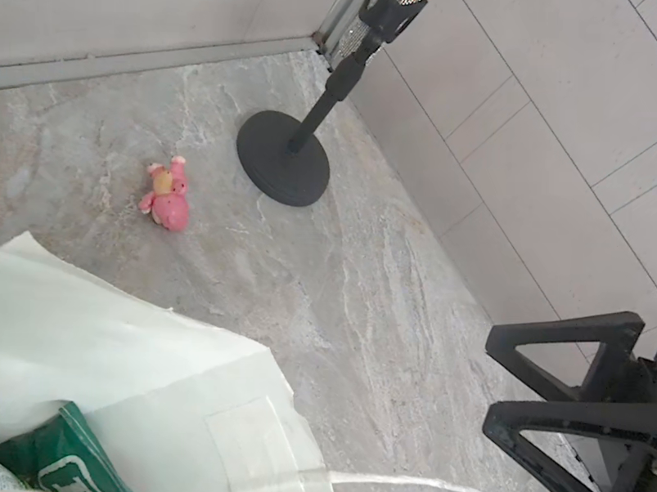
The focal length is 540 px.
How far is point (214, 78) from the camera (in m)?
0.635
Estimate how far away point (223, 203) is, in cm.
56.7
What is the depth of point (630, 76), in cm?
59.5
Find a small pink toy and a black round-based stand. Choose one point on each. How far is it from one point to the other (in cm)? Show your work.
Small pink toy: at (166, 200), depth ≈ 49.0 cm
Black round-based stand: at (286, 173), depth ≈ 61.6 cm
Offset across the image ≈ 11.1 cm
Depth offset = 61.6 − 49.0 = 12.6 cm
Straight-line distance = √(offset across the image² + depth offset²) = √(11.1² + 12.6²) = 16.8 cm
